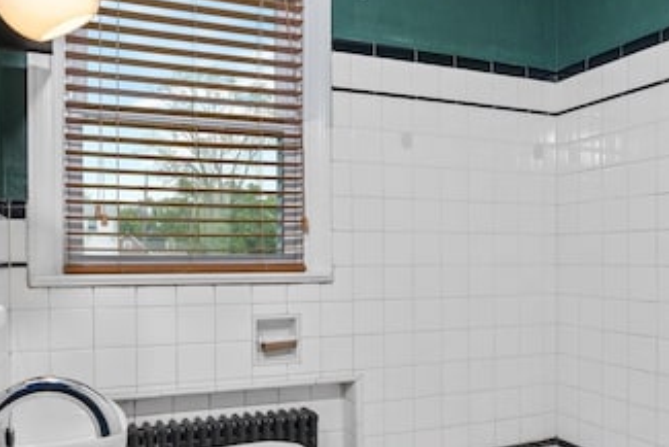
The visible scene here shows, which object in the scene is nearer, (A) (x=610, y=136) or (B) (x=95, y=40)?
(B) (x=95, y=40)

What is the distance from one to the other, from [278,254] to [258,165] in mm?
298

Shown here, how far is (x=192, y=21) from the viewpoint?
202cm

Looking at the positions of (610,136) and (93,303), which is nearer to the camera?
(93,303)

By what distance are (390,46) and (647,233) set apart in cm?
110

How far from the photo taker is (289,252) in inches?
83.2

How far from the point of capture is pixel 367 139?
218 cm

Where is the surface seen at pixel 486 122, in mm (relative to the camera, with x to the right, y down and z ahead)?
(575, -378, 2383)

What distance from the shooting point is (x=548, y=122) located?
2.51 meters

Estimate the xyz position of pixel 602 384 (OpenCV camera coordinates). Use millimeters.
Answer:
(984, 591, 2274)

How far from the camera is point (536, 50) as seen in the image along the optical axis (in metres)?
2.52

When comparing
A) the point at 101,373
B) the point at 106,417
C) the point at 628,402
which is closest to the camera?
the point at 106,417

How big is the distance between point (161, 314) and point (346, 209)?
0.69 meters

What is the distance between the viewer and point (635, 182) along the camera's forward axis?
2172 mm

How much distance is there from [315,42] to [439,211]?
28.6 inches

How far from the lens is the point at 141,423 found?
188 cm

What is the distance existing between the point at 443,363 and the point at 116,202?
1.24 meters

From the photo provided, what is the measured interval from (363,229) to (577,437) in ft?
3.86

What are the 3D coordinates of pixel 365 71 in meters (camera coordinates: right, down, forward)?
(0.11, -0.52, 2.20)

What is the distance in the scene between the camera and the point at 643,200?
7.02ft

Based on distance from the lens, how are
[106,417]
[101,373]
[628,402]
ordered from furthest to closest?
[628,402] → [101,373] → [106,417]

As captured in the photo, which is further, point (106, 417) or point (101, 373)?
point (101, 373)

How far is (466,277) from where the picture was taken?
7.57ft
